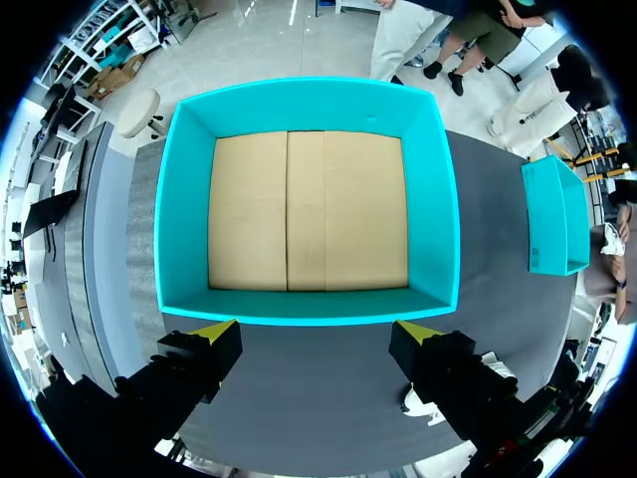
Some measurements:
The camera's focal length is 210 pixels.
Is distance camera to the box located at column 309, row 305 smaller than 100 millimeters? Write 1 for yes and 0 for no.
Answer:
0
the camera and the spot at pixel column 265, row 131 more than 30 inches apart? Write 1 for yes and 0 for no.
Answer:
0
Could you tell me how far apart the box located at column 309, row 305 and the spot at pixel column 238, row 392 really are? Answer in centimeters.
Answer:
The distance separating the box located at column 309, row 305 and the spot at pixel column 238, row 392 is roughly 30.0 centimeters.
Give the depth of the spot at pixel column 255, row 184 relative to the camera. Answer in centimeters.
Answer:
The estimated depth of the spot at pixel column 255, row 184 from the camera is 34.0 centimeters.
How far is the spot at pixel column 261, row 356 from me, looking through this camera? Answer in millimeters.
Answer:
The spot at pixel column 261, row 356 is at a depth of 346 millimeters.
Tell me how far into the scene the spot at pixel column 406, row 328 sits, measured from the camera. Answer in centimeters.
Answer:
In camera coordinates, the spot at pixel column 406, row 328 has a depth of 8.8 centimeters.
